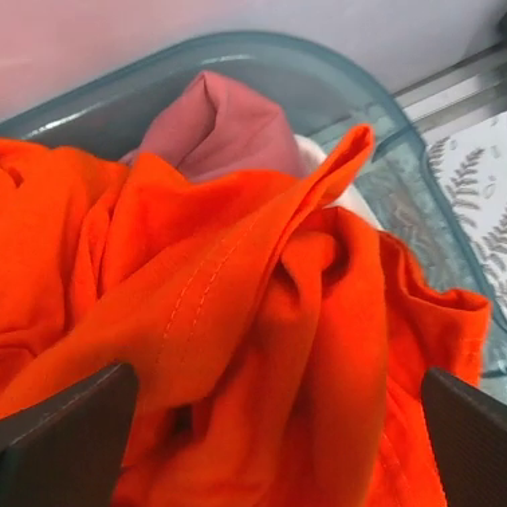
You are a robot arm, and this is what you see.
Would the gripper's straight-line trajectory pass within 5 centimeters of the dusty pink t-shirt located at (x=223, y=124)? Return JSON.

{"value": true}

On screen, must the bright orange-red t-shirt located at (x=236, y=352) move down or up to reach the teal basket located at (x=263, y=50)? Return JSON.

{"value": "up"}

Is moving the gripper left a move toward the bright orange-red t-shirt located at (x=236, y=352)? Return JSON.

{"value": true}

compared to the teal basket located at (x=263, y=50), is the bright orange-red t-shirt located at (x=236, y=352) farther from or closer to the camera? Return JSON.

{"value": "closer"}

